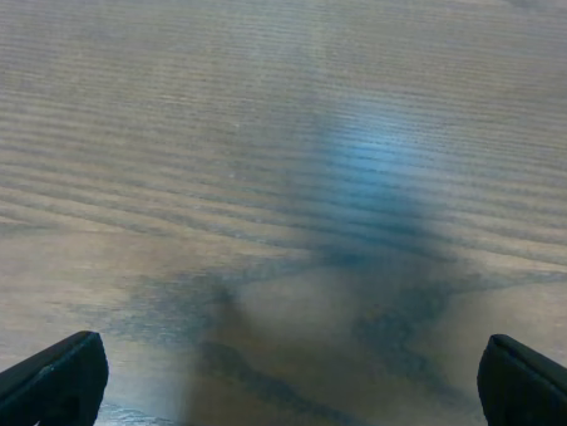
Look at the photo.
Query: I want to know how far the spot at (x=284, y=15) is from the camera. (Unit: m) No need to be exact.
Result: About 0.25 m
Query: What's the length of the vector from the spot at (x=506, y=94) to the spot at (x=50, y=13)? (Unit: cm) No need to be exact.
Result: About 27 cm
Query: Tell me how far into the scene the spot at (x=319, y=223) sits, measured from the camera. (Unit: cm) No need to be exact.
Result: About 19 cm
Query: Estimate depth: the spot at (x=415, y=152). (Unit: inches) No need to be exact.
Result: About 8 in
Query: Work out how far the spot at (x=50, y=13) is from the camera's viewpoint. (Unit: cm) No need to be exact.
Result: About 24 cm
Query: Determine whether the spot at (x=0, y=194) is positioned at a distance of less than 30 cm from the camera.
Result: Yes
